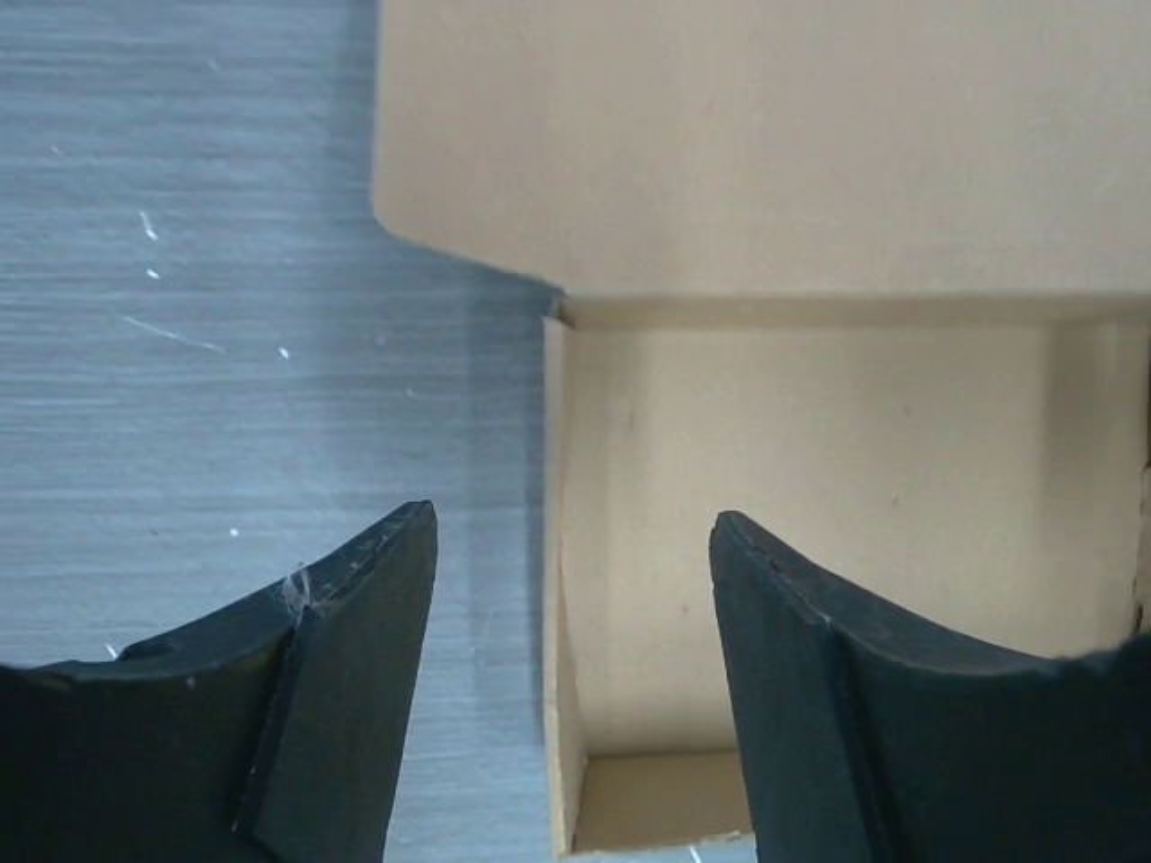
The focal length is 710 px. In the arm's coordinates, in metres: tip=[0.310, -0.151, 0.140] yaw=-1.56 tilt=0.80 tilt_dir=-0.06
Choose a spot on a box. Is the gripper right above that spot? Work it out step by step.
Box: at (846, 247)
Spot straight below the gripper: (544, 448)
Offset right in the image ≈ 0.092 m
Offset up in the image ≈ 0.070 m
Image right, in the arm's axes = (cos(yaw), sin(yaw)) = (cos(-1.56), sin(-1.56)) = (0.011, -1.000)
Image up, in the arm's axes = (-sin(yaw), cos(yaw)) = (1.000, 0.011)
Move = offset right × image right + offset up × image up = 0.092 × (0.011, -1.000) + 0.070 × (1.000, 0.011) = (0.071, -0.091) m
Goal = tip + move = (0.310, -0.151) + (0.071, -0.091) = (0.381, -0.242) m
Length of the move = √(0.071² + (-0.091)²) = 0.115 m
Lined up (within 0.02 m)? 0.115 ≥ 0.02, so no
